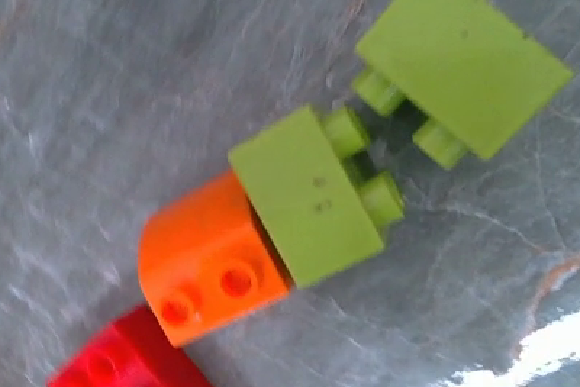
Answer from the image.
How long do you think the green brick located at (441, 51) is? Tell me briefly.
Roughly 3.1 cm at its longest.
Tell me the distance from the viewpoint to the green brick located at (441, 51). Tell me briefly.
It's about 9.8 cm away.
